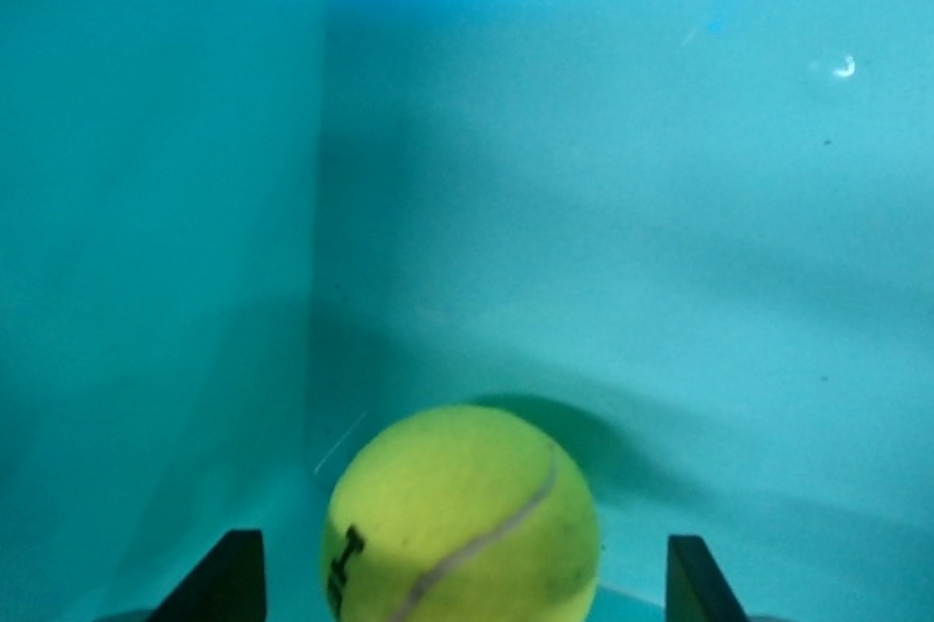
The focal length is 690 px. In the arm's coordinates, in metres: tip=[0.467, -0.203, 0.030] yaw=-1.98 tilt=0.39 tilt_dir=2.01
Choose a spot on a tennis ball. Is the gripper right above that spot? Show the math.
Tennis ball: pixel (463, 528)
Spot straight below the gripper: (471, 550)
Error right in the image ≈ 0.003 m
Error up in the image ≈ 0.016 m
Image right, in the arm's axes = (cos(yaw), sin(yaw)) = (cos(-1.98), sin(-1.98)) = (-0.398, -0.917)
Image up, in the arm's axes = (-sin(yaw), cos(yaw)) = (0.917, -0.398)
Move = error right × image right + error up × image up = 0.003 × (-0.398, -0.917) + 0.016 × (0.917, -0.398) = (0.013, -0.009) m
New position = tip + move = (0.467, -0.203) + (0.013, -0.009) = (0.480, -0.212) m
Distance to move = √(0.013² + (-0.009)²) = 0.016 m
Lined up (within 0.02 m)? 0.016 < 0.02, so yes
